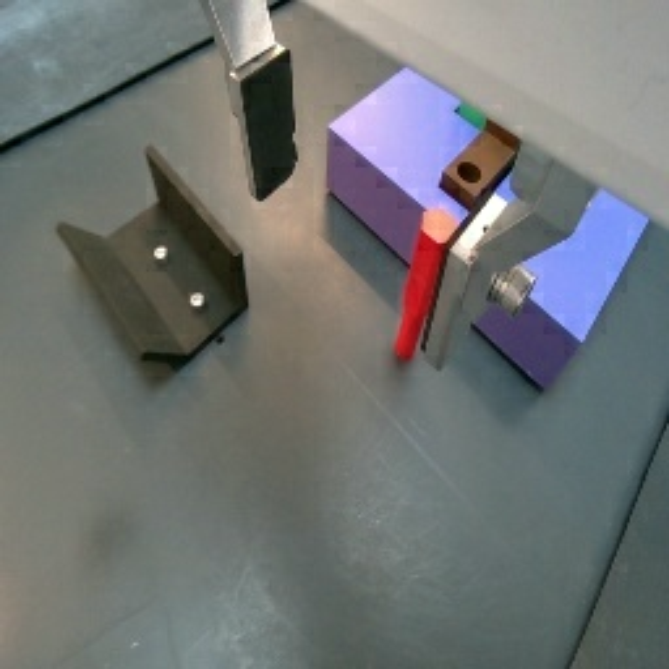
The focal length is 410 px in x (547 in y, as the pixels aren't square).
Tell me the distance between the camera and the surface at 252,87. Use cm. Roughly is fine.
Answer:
15 cm
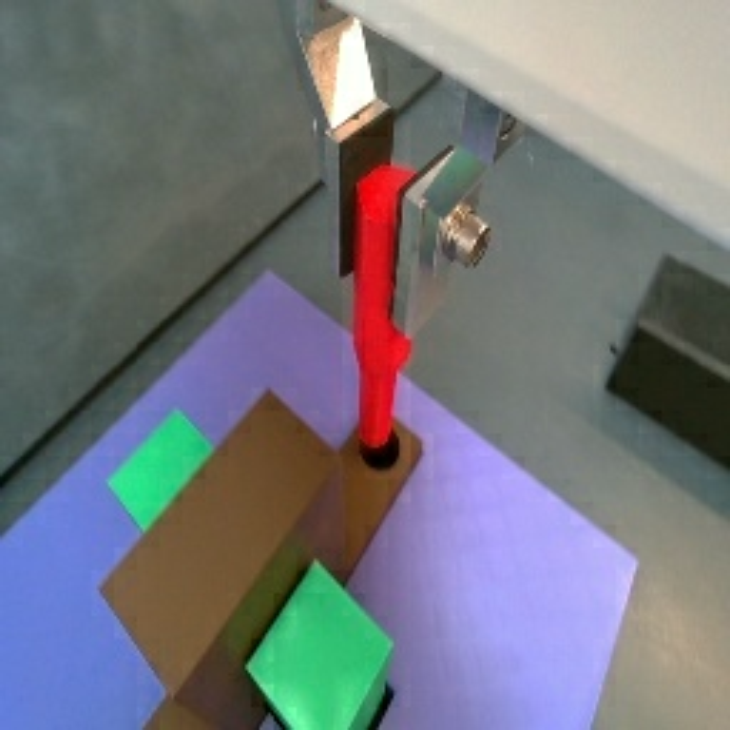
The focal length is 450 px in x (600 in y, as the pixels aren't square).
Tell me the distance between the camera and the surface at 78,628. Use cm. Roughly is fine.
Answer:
18 cm
